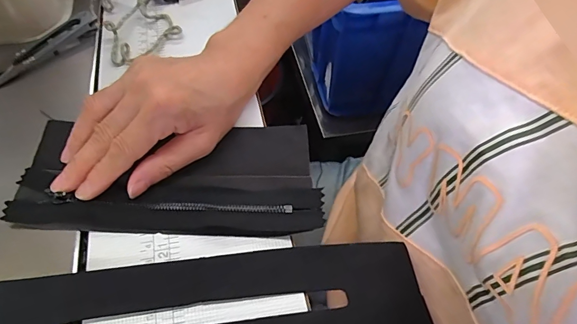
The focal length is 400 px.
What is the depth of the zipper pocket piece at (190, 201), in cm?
25.4
